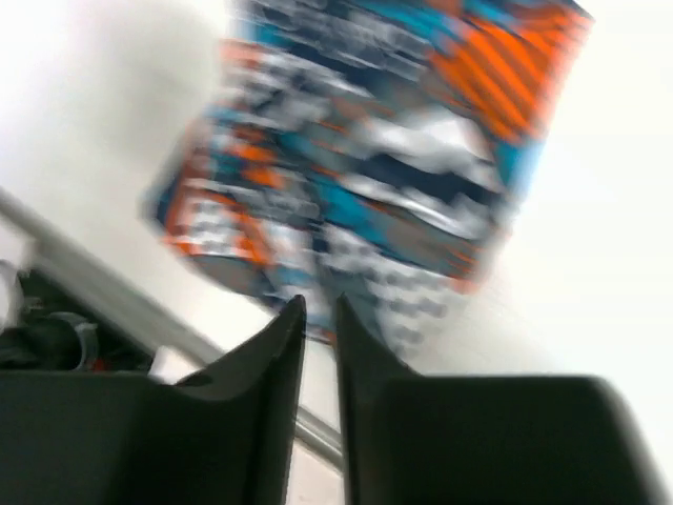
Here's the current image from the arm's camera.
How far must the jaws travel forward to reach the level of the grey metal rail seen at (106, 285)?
16.3 centimeters
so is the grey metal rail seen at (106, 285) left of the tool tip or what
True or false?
True
